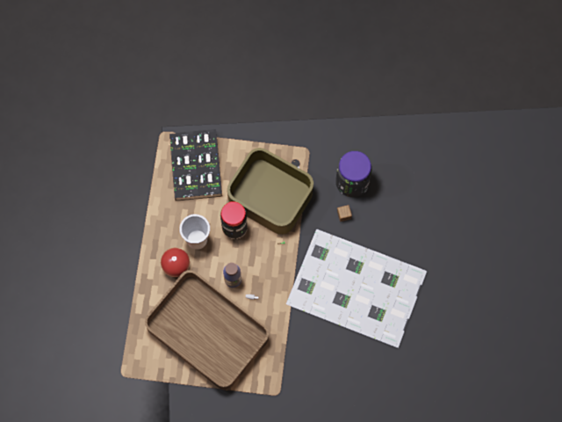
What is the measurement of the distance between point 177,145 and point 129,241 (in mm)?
761

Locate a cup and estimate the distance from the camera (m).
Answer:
(195, 231), 3.078 m

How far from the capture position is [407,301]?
3027 mm

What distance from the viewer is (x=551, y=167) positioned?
10.309 feet

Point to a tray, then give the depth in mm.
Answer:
(207, 330), 3000 mm

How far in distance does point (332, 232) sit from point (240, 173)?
278 millimetres

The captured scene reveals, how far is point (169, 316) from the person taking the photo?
9.877 feet

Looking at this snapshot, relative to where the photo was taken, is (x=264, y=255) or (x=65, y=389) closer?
(x=264, y=255)

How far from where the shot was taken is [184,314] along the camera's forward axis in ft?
9.882

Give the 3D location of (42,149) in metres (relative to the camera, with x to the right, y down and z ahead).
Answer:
(-0.769, -0.200, 3.907)

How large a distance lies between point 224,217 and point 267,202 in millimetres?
174

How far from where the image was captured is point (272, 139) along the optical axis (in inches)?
124.56

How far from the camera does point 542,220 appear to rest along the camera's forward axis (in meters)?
3.097

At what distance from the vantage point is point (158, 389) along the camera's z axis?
3.667 metres

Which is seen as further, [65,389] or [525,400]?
[65,389]

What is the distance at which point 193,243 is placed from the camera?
2.990 m

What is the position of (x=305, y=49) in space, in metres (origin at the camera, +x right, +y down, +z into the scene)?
(0.080, -0.535, 4.019)

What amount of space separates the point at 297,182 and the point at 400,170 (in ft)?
0.889

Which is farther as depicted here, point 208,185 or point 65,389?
point 65,389
